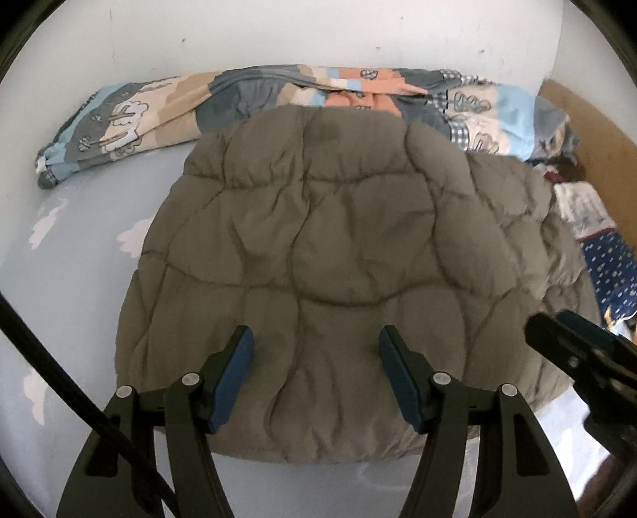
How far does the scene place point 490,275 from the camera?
0.471ft

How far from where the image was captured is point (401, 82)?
1.514 feet

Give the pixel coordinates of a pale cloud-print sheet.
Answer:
(60, 259)

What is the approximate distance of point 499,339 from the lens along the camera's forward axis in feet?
0.392

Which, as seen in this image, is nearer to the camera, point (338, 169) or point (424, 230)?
point (424, 230)

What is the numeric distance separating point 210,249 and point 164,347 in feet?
0.247

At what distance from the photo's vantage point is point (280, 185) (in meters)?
0.184

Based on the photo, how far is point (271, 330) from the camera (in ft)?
0.449

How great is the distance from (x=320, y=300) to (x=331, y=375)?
0.152 ft

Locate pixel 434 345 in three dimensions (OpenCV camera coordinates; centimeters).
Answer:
(6.6, 4.4, 12.2)

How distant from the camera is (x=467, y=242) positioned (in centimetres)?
15.4

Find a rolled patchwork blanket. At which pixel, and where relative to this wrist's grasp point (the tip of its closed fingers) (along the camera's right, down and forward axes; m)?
(279, 96), offset (-0.077, -0.376, 0.271)

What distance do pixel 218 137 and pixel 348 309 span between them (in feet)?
0.678

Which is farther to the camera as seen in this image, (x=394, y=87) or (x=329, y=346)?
(x=394, y=87)

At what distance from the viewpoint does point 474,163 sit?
0.712 feet

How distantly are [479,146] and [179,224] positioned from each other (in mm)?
615

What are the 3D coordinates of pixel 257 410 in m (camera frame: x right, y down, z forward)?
(-0.031, 0.075, 0.110)

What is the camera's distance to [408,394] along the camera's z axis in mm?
72

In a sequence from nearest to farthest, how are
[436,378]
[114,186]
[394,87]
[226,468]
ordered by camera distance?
[436,378], [226,468], [114,186], [394,87]
